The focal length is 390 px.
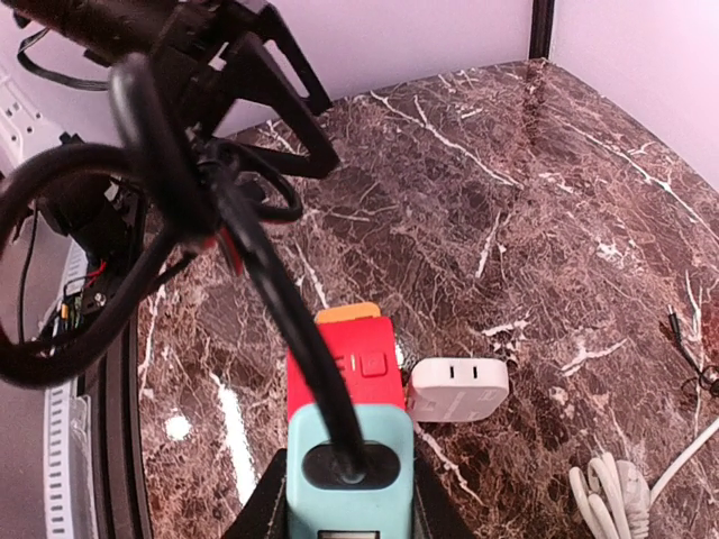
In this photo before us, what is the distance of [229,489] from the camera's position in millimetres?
244

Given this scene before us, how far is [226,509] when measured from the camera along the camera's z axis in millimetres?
234

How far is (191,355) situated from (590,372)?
33.4 cm

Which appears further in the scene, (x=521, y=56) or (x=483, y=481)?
(x=521, y=56)

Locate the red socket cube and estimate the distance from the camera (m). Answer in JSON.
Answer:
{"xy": [376, 365], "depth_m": 0.193}

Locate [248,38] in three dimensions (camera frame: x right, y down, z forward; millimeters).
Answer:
(-38, -89, 126)

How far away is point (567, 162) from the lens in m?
0.395

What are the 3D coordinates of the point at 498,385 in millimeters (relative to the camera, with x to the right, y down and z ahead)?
(78, 60, 186)

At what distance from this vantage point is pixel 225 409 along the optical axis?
0.284 m

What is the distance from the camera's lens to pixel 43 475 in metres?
0.251

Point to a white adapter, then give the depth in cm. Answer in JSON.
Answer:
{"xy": [457, 387], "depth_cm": 18.9}

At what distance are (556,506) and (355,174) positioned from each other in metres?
0.376

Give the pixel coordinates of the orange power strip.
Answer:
(346,313)

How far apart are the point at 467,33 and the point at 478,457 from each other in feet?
2.091

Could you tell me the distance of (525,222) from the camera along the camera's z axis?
350 millimetres

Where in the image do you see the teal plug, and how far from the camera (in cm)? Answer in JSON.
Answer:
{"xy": [346, 466], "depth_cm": 6.3}

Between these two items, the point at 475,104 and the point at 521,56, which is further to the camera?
the point at 521,56

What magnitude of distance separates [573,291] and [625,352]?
0.233 feet

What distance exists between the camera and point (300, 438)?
0.234 feet

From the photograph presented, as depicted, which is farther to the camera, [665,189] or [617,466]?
[665,189]

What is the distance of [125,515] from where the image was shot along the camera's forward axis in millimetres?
232
